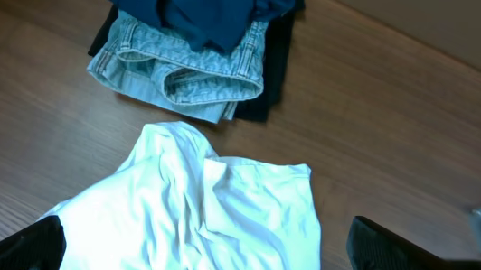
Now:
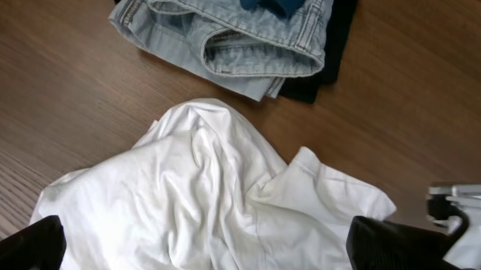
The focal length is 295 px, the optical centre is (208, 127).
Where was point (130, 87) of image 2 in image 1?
[110, 124]
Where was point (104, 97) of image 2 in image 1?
[88, 135]
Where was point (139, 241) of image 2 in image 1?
[123, 254]
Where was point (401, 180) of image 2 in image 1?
[353, 179]
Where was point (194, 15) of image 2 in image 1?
[155, 60]
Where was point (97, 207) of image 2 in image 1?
[84, 227]
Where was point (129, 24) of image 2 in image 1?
[103, 72]
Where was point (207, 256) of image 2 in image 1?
[183, 264]
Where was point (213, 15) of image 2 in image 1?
[168, 58]
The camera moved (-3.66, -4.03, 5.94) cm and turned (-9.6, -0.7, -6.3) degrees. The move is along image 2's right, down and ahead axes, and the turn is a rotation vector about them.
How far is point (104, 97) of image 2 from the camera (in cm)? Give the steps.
Match in image 1: (88, 135)
Lens distortion: small
With the camera's turn undone = (88, 135) rotated by (9.6, 0.7, 6.3) degrees = (93, 72)
Shift in y = 72 - 97 = -25 px
Pixels from centre = 72 - 127 = -55 px
Depth = (focal length * move down - pixels from centre * move ahead) / shift = (295 * (-4.03) - (-55) * 5.94) / (-25) = (-1188.85 - (-326.7)) / (-25) = -862.15 / (-25) = 34.5 cm
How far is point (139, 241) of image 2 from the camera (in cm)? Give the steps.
Match in image 1: (123, 254)
Lens distortion: small
With the camera's turn undone = (123, 254) rotated by (9.6, 0.7, 6.3) degrees = (121, 190)
Shift in y = 190 - 241 = -51 px
Pixels from centre = 190 - 127 = 63 px
Depth = (focal length * move down - pixels from centre * move ahead) / shift = (295 * (-4.03) - 63 * 5.94) / (-51) = (-1188.85 - 374.22) / (-51) = -1563.07 / (-51) = 30.6 cm
